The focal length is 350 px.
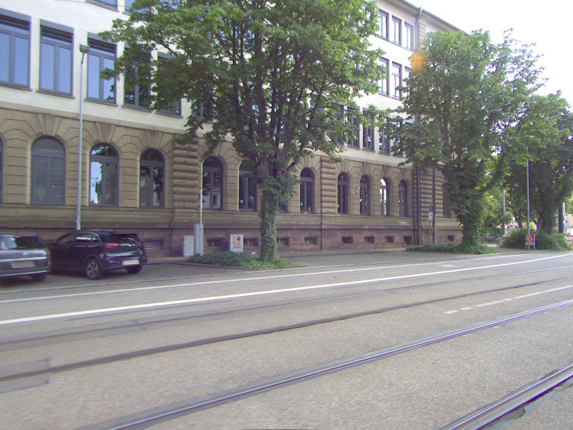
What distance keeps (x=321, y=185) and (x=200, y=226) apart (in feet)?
33.4

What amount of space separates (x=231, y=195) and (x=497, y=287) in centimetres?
1453

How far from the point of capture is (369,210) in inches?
1070

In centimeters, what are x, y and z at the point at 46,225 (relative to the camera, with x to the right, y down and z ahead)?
(-1036, 42, 1502)

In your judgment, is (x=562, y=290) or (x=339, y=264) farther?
(x=339, y=264)

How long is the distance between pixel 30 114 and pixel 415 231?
2667 cm

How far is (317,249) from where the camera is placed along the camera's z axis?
22.6m

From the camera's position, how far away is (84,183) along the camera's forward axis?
634 inches

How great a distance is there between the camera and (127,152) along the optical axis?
17.2 metres

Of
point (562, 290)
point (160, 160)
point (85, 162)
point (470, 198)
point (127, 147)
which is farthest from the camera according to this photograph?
point (470, 198)

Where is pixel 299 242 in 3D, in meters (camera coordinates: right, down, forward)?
(0.81, 1.69, 22.70)

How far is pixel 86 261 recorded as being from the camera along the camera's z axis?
36.7ft

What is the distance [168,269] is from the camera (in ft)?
44.0

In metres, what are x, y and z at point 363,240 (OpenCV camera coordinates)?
(5.68, 1.80, 26.21)

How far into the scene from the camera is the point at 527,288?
8711 millimetres

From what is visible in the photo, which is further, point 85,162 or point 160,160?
point 160,160

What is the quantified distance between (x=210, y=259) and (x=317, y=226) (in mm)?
10101

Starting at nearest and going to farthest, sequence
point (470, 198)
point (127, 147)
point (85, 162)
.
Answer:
point (85, 162), point (127, 147), point (470, 198)

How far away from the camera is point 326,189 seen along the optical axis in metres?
24.4

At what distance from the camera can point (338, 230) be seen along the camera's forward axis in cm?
2474

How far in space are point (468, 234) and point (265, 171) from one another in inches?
644

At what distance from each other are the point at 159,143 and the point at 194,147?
1859 mm
